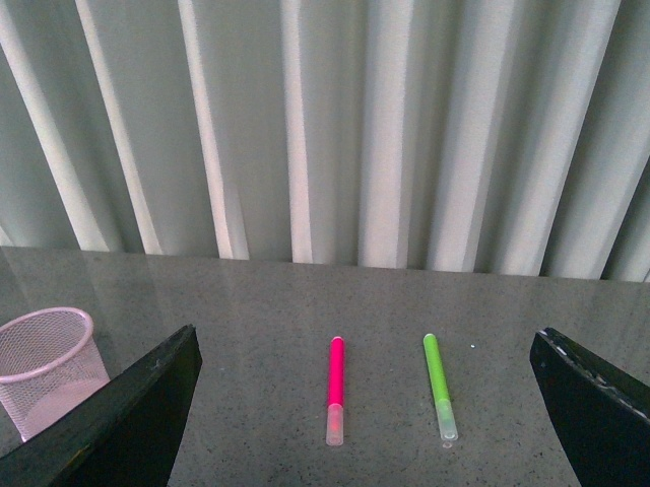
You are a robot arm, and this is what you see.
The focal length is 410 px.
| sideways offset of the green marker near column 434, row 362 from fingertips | right: 11.2 cm |
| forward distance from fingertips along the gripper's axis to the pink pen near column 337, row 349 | 26.8 cm |
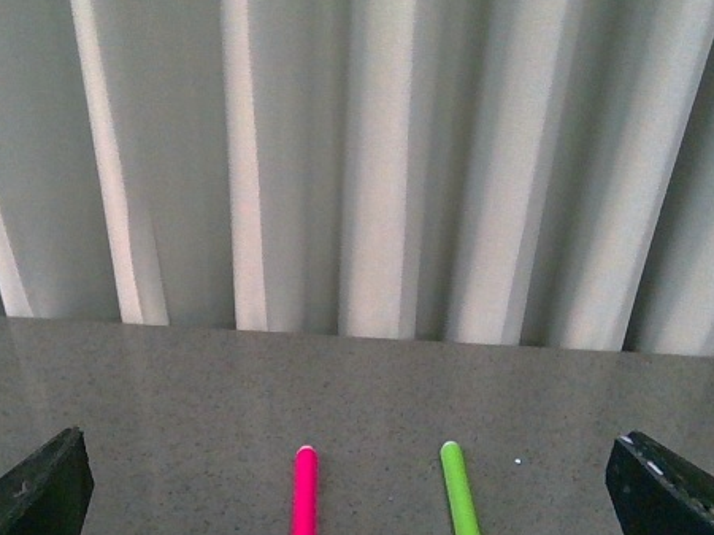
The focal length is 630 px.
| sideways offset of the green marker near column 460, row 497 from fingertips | right: 11.2 cm |
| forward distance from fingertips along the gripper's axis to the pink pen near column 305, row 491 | 24.3 cm |
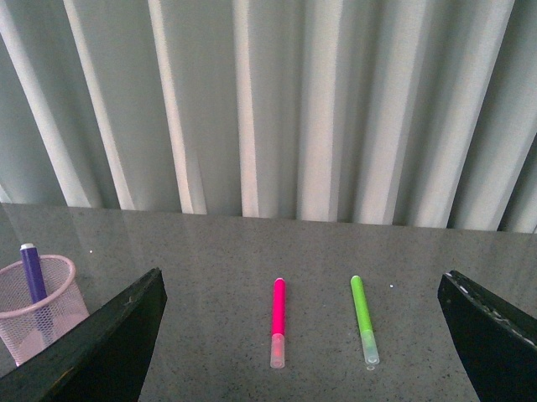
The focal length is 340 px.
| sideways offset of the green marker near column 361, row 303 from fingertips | right: 11.2 cm |
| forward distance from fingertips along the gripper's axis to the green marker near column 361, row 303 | 23.9 cm |
